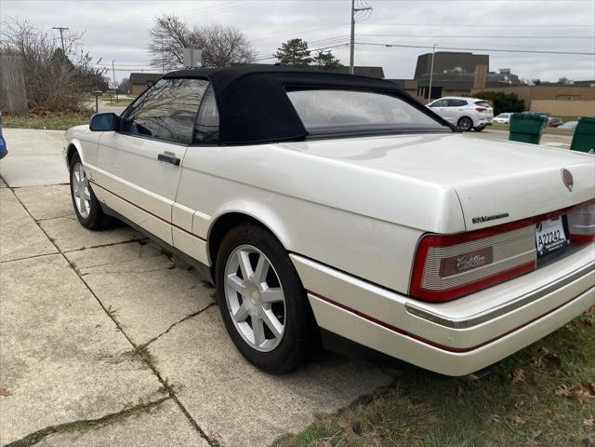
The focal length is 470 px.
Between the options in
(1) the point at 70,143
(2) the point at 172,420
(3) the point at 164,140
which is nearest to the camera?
(2) the point at 172,420

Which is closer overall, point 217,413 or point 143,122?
point 217,413

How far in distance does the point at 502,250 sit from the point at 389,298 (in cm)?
52

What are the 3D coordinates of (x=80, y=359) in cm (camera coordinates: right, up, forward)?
(-122, -76, 265)

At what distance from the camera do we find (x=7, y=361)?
8.55ft

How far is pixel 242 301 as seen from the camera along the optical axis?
2.70m

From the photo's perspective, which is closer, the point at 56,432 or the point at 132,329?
the point at 56,432

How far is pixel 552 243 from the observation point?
2.23m

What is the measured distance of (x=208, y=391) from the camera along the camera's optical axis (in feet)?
7.97

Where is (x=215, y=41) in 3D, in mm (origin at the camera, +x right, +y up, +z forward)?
(-9225, 20379, 52969)

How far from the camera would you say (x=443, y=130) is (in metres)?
3.34

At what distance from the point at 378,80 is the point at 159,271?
2.32 metres

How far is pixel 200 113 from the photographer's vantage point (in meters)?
2.92

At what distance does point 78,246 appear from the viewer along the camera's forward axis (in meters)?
4.36

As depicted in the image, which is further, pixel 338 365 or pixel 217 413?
pixel 338 365

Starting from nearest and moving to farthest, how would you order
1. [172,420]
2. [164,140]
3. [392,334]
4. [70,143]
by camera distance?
[392,334] < [172,420] < [164,140] < [70,143]

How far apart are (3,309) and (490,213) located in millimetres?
3085

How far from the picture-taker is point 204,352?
9.11 ft

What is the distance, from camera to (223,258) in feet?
8.80

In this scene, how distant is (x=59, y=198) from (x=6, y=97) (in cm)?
1255

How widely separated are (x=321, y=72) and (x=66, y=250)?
276cm

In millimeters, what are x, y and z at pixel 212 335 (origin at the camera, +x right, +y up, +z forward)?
(-535, -704, 2969)

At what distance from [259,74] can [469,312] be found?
5.93ft
